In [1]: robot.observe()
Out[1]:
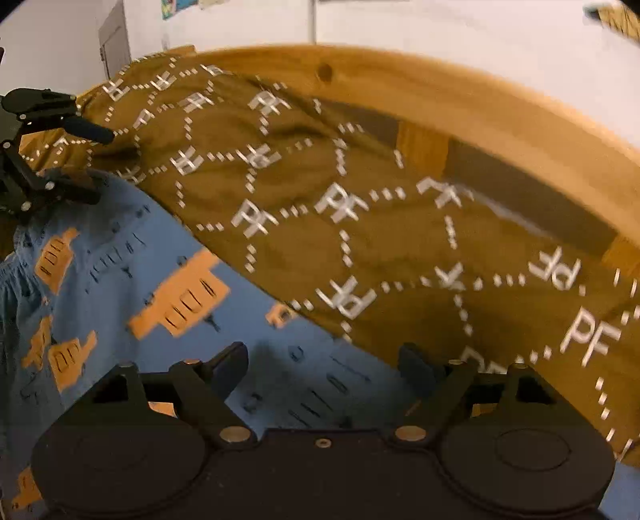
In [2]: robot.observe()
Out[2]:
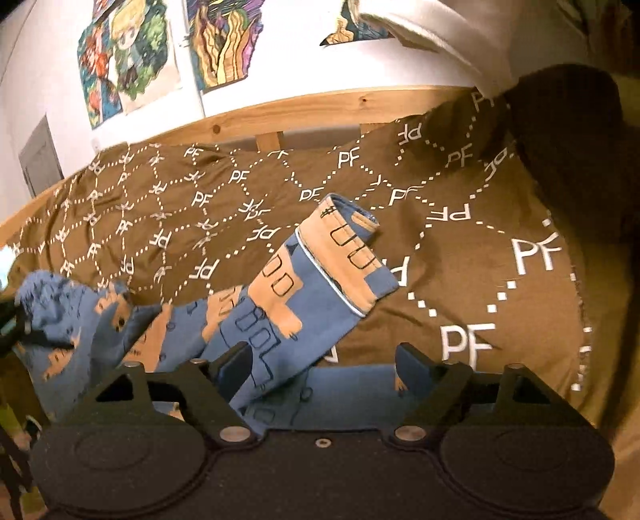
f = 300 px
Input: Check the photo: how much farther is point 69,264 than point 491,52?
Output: 0.258 metres
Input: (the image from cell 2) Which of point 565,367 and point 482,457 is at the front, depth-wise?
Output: Point 482,457
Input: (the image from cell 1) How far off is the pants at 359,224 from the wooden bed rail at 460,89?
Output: 0.136 metres
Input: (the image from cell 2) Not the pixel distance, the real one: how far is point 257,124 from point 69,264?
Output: 0.424 metres
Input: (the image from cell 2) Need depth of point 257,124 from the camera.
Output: 0.466 metres
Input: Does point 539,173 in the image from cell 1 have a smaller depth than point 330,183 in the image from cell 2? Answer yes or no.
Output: Yes
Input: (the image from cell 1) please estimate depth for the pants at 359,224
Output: 0.203 metres
